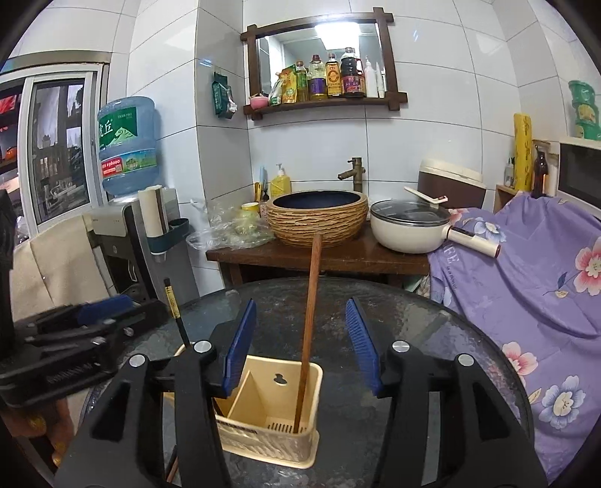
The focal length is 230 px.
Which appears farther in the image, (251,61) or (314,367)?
(251,61)

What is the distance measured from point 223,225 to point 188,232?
153mm

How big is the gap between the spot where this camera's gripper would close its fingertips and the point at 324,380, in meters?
0.265

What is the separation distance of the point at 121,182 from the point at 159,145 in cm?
24.7

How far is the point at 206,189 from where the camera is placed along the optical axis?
0.837m

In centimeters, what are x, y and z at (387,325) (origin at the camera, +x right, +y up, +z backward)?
(17.7, -16.8, -42.2)

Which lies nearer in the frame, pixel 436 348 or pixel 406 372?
pixel 406 372

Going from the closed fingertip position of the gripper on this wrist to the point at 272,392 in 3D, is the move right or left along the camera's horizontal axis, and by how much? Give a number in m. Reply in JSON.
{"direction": "left", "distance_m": 0.030}

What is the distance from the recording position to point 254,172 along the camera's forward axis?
116.9 centimetres

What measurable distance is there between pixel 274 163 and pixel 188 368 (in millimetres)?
1149

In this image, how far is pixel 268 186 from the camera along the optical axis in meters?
1.145

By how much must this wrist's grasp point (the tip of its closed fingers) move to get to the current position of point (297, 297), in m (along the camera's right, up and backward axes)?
(-0.007, -0.097, -0.411)

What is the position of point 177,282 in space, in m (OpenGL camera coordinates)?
(-0.540, -0.181, -0.907)

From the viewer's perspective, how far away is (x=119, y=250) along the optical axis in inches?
27.35

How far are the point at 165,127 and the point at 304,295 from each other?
0.862 m

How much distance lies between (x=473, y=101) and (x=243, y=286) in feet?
4.171

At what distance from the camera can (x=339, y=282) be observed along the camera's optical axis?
590mm

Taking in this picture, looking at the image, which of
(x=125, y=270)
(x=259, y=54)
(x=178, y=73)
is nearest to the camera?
(x=178, y=73)

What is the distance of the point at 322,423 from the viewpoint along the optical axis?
0.244 m

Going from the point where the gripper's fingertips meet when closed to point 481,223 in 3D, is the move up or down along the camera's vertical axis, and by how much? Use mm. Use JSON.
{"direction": "up", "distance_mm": 95}

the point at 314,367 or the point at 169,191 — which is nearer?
the point at 314,367

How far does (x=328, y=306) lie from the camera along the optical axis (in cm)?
50.3

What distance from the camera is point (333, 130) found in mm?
986

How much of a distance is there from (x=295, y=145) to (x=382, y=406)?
42.67 inches

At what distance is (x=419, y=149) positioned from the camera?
90.7 centimetres

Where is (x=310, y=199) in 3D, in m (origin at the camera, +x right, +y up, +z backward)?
(0.047, 0.188, -1.015)

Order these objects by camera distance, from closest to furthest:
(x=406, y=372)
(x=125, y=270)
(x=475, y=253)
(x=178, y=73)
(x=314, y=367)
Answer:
(x=406, y=372), (x=314, y=367), (x=475, y=253), (x=178, y=73), (x=125, y=270)
